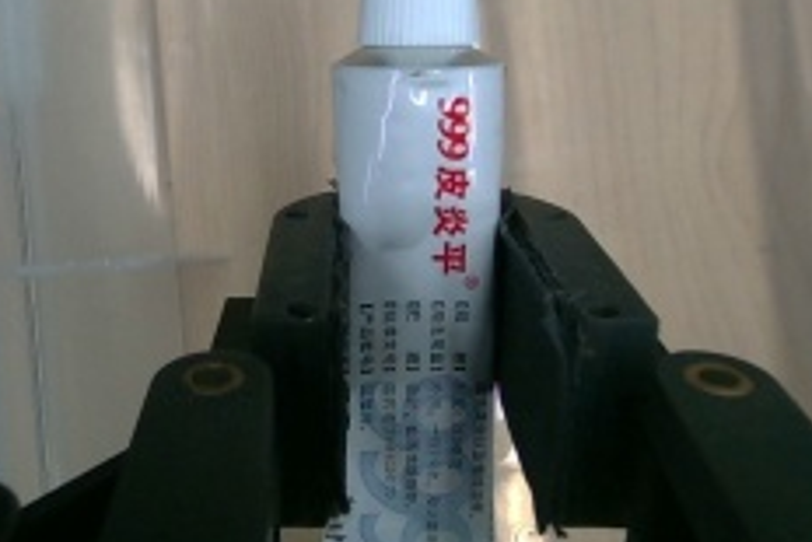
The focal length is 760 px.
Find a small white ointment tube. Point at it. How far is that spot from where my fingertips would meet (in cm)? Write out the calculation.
Where the fingertips would meet: pixel (412, 253), depth: about 11.2 cm
Small white ointment tube: pixel (418, 85), depth: about 9.1 cm
Forward = object depth - fingertip depth = 9.1 - 11.2 = -2.1 cm
Right of the fingertips: about -0.1 cm
Down from the fingertips: about -2.1 cm
Distance = sqrt(forward^2 + right^2 + down^2) = sqrt((-2.1)^2 + (-0.1)^2 + (-2.1)^2) = 3.0 cm
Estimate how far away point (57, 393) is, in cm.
21.1
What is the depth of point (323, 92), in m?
0.219
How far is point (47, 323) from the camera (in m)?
0.213
